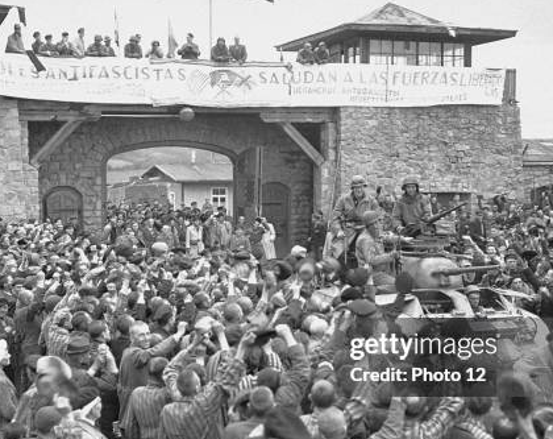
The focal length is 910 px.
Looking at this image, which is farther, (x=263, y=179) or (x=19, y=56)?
(x=263, y=179)

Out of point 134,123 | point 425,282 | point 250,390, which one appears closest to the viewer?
point 250,390

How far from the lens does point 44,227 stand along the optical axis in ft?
68.3

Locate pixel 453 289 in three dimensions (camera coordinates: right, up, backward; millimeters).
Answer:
(2188, -863, -11209)

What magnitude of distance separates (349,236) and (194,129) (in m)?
14.1

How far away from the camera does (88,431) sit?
6.30 meters

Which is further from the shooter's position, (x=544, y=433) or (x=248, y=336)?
(x=248, y=336)

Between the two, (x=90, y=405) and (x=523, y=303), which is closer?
(x=90, y=405)

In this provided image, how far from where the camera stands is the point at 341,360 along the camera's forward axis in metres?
7.58

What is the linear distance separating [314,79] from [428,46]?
16.5ft

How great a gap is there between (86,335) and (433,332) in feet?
12.2

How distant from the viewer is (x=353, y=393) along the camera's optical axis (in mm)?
6774

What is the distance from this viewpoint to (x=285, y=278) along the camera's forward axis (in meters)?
10.2

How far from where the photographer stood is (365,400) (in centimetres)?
637

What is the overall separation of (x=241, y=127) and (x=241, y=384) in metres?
20.4

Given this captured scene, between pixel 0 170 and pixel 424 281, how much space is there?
14526 mm

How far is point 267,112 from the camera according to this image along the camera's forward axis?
2486 cm

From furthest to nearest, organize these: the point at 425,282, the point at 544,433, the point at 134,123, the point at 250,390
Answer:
the point at 134,123
the point at 425,282
the point at 250,390
the point at 544,433

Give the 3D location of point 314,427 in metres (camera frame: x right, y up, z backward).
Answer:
(0.25, -1.40, -6.06)

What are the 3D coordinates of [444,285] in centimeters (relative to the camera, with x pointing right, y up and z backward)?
(206, -81, -1115)

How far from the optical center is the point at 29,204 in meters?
23.1

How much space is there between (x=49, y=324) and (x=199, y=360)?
10.6 ft

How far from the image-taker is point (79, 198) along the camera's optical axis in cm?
2601
